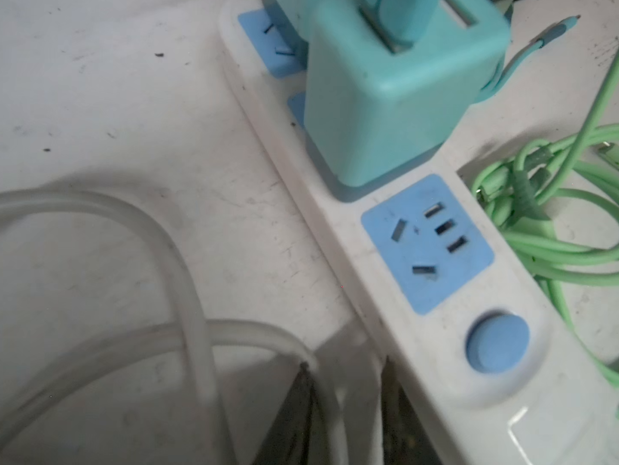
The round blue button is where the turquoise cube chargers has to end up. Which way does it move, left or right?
Right.
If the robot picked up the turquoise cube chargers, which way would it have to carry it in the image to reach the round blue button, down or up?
Down.
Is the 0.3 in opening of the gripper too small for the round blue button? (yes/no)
Yes.
